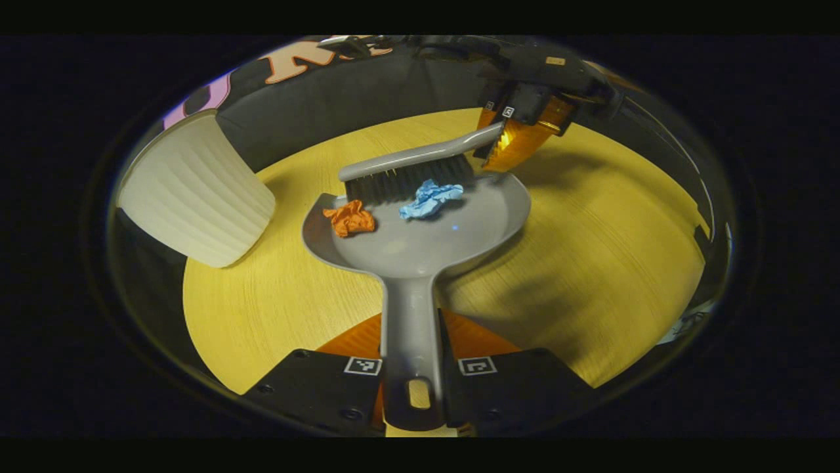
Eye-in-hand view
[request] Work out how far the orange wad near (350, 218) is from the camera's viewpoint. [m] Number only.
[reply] 0.215
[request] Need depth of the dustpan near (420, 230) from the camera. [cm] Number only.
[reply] 21.2
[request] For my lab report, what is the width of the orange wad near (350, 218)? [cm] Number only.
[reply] 4.5
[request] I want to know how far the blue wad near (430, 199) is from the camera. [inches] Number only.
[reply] 8.0
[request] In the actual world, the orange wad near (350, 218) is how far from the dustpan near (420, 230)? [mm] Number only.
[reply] 77
